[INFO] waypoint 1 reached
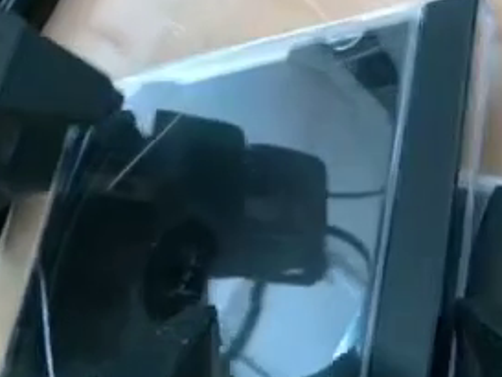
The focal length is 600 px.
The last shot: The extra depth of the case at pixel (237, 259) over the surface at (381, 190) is 0.9 inches.
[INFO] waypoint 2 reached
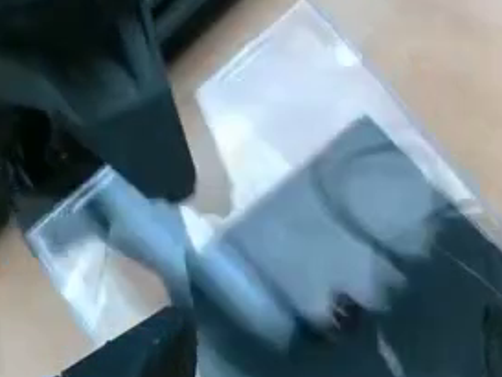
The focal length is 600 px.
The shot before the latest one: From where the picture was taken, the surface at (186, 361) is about 3.2 inches away.
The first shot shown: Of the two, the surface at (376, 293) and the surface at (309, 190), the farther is the surface at (309, 190).
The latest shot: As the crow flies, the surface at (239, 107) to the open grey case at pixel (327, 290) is 5.2 inches.
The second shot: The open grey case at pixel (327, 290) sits 8.3 inches from the camera.
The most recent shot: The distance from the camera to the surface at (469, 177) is 8.1 inches.
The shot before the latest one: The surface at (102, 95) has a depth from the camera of 7.3 inches.
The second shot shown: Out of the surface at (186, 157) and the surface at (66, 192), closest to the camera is the surface at (186, 157).
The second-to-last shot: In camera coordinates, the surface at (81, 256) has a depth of 7.9 inches.
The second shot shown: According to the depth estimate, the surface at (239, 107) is 12.3 inches from the camera.
